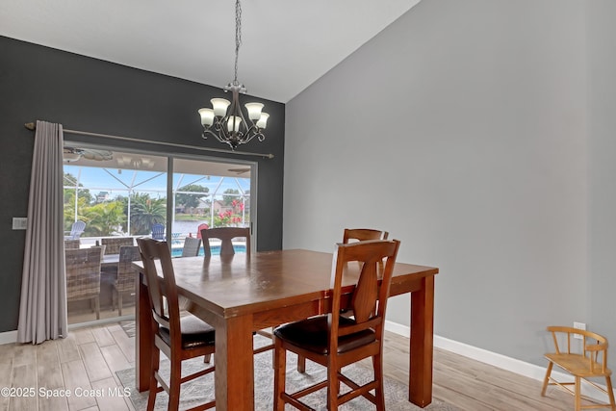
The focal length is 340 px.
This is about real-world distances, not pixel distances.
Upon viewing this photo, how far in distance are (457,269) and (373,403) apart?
1.53 m

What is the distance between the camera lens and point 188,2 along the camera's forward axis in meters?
2.97

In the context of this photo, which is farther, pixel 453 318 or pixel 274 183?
pixel 274 183

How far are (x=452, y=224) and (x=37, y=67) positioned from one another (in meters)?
4.22

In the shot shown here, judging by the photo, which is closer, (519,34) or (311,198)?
(519,34)

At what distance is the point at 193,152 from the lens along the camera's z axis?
4211mm

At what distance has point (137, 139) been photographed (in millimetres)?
3752

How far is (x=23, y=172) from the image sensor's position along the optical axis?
3160 mm

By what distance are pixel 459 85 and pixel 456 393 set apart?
2.50 m

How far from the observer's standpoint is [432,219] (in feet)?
10.4

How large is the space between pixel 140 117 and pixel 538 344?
4.35 meters

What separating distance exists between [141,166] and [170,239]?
93 centimetres

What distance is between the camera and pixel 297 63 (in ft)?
13.5

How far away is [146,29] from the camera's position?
322 centimetres

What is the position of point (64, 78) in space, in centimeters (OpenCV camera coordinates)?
(-245, -128, 337)

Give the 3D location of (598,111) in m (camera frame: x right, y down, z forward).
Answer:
(1.92, -0.62, 2.22)

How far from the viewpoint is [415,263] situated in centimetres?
328

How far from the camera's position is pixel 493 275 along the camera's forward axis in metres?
2.76

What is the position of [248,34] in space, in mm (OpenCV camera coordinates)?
(-618, -1789, 3500)

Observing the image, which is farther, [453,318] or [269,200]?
[269,200]

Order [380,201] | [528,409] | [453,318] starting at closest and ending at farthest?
[528,409]
[453,318]
[380,201]

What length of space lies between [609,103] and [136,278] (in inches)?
130

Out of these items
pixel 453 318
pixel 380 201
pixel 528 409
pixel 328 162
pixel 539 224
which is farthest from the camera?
pixel 328 162
